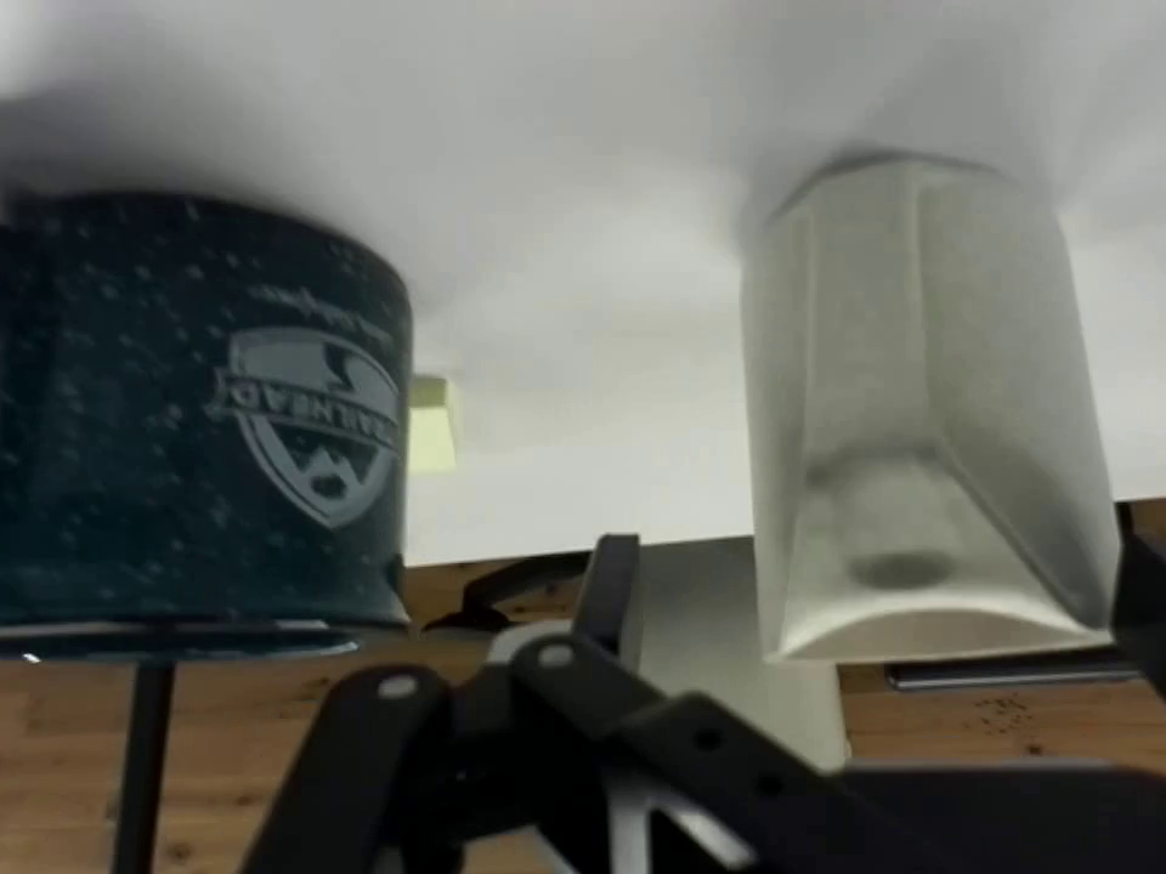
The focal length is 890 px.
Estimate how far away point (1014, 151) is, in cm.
18.9
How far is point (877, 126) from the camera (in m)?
0.18
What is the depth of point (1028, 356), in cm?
17.0
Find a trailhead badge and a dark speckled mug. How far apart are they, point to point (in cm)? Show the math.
Trailhead badge: at (306, 392), depth ≈ 19.0 cm
Dark speckled mug: at (171, 420), depth ≈ 17.3 cm
Difference across the image ≈ 1.9 cm
Depth difference = 19.0 − 17.3 = 1.7 cm
Straight-line distance = √(difference across the image² + depth difference²) = √(1.9² + 1.7²) = 2.5 cm
